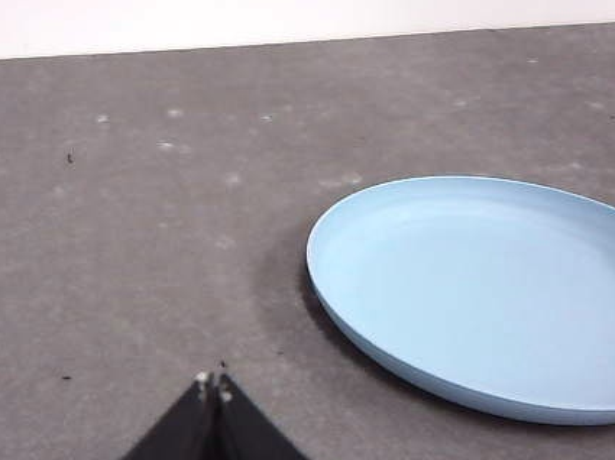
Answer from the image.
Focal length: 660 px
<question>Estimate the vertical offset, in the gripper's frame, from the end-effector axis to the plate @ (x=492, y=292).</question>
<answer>6.6 cm down</answer>
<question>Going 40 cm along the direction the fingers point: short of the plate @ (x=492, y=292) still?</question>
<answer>no</answer>
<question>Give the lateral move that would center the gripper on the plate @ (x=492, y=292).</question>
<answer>14.9 cm to the right</answer>
